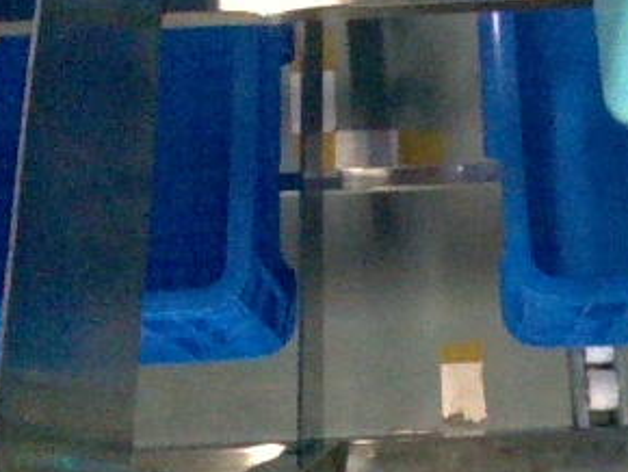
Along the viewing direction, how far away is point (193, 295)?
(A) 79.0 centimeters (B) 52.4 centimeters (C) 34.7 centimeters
B
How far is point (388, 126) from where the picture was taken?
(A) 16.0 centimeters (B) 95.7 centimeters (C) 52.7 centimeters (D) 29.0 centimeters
B
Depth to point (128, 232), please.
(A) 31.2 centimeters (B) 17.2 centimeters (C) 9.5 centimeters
A
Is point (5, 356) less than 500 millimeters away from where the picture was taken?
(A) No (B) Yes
B
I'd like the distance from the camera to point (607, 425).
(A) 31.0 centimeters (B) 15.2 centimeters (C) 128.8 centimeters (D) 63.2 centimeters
D
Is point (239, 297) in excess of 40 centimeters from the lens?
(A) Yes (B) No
A
